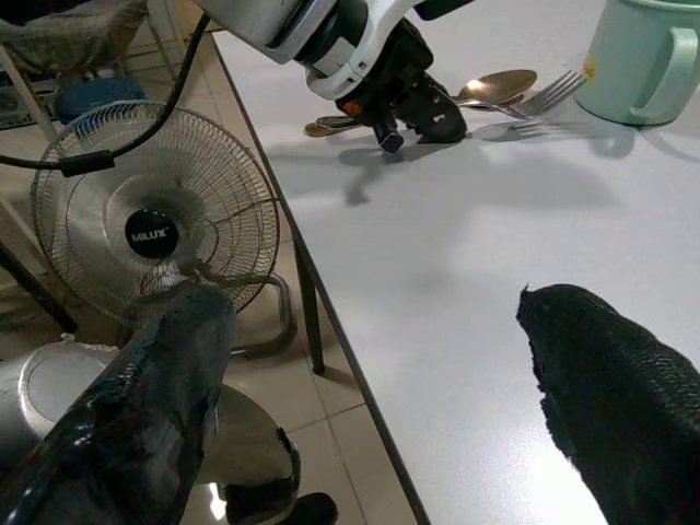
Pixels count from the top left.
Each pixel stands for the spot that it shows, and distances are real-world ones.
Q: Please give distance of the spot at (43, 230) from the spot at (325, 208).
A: Roughly 75 cm.
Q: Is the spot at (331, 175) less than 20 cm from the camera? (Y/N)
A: N.
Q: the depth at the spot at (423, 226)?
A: Its depth is about 27 cm.
